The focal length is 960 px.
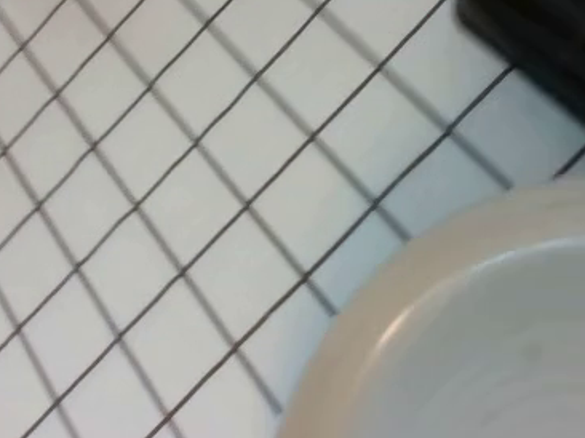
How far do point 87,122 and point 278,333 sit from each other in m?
0.19

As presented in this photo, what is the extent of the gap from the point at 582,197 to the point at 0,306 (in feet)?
1.03

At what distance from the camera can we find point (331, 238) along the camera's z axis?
0.41 m

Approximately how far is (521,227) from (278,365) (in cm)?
12.2

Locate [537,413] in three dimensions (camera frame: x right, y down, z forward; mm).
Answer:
(81, 64, 316)

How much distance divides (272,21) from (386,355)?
0.20 metres

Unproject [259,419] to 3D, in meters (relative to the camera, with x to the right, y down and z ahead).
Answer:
(-0.013, 0.083, 0.395)

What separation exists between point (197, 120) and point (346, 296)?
139 mm

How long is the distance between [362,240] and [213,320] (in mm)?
79

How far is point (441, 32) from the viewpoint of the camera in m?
0.42

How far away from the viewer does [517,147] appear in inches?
15.04

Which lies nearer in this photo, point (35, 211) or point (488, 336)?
point (488, 336)

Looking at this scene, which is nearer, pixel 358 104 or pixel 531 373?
pixel 531 373

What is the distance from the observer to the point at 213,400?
41.4cm

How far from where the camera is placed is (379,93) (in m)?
0.43

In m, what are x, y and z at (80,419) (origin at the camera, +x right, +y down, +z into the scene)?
(-0.098, 0.094, 0.452)

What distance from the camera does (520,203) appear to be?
0.34 metres

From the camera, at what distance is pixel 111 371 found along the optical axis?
1.485 feet

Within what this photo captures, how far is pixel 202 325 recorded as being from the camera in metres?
0.43

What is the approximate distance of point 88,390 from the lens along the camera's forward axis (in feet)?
1.49
